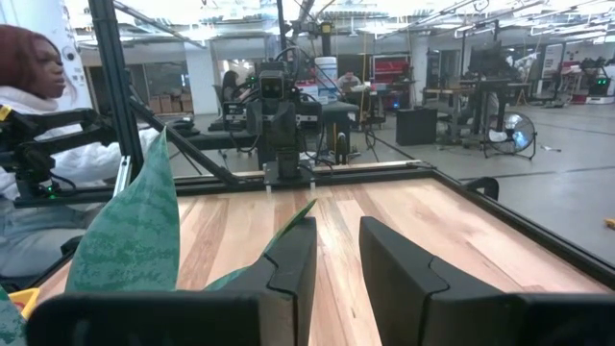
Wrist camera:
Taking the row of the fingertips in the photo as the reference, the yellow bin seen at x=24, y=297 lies below it.
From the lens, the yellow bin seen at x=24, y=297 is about 12.4 inches away.
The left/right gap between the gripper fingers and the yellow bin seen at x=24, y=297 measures 11.9 inches to the left.
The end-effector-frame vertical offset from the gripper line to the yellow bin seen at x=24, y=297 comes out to 6.8 inches down.
